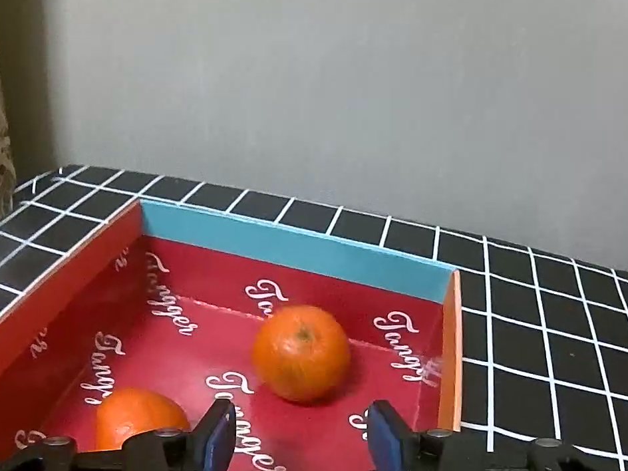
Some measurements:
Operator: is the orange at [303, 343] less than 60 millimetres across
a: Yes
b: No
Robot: a
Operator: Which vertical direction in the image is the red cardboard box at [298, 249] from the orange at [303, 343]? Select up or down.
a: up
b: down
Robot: a
